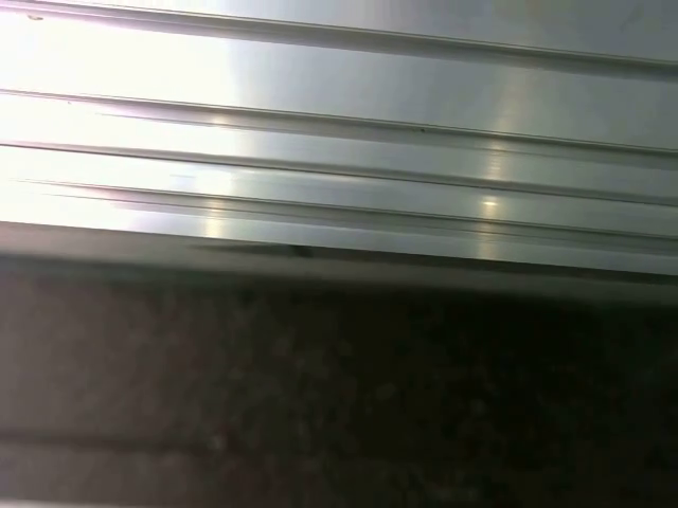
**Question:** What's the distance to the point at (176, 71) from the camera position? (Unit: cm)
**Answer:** 18.3cm

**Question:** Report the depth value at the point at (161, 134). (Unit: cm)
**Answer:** 19.1cm

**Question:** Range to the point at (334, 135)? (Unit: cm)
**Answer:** 19.1cm

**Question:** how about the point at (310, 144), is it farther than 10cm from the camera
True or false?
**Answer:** true

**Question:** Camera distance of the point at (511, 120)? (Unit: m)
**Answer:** 0.192m

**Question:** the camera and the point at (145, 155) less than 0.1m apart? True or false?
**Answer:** false

